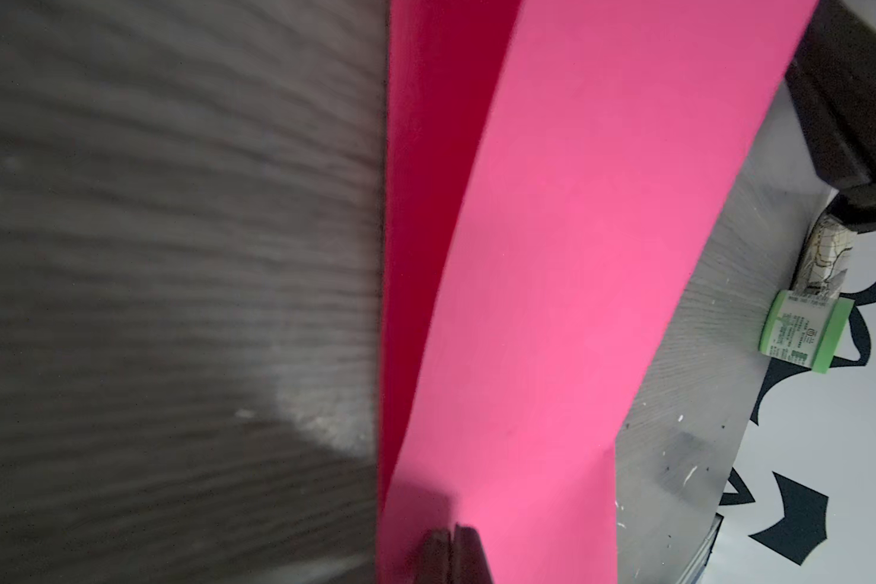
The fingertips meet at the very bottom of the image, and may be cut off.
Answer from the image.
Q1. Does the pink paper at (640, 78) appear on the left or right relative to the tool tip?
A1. To reach the pink paper at (640, 78), the hand has to go right.

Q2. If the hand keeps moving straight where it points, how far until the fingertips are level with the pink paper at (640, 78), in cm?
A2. The gripper's remaining advance to be level with the pink paper at (640, 78) is 1.9 centimeters.

